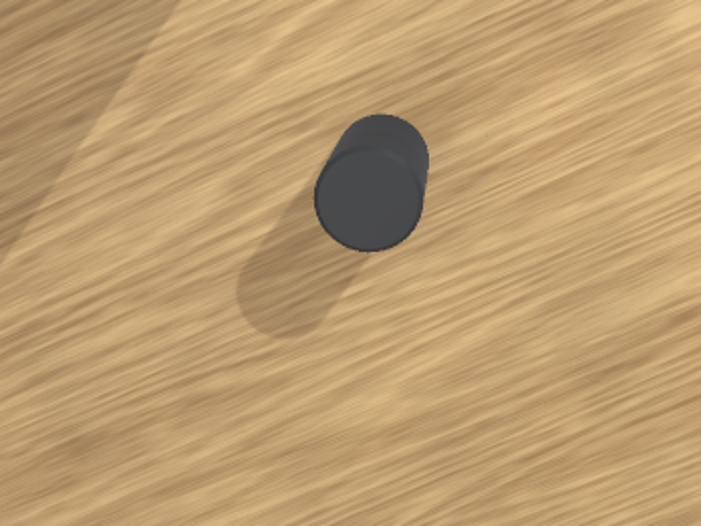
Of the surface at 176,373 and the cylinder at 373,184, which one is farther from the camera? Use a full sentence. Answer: Looking at the cylinder at 373,184 and the surface at 176,373, the one further back is the surface at 176,373.
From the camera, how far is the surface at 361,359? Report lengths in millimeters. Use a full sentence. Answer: The camera sees the surface at 361,359 at a depth of 391 mm.
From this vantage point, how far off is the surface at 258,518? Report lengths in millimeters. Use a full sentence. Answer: The camera is separated from the surface at 258,518 by 414 mm.
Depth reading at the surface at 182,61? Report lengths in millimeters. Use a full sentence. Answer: The estimated depth of the surface at 182,61 from the camera is 365 mm.
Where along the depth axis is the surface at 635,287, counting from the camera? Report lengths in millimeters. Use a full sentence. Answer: From where the picture was taken, the surface at 635,287 is about 373 mm away.
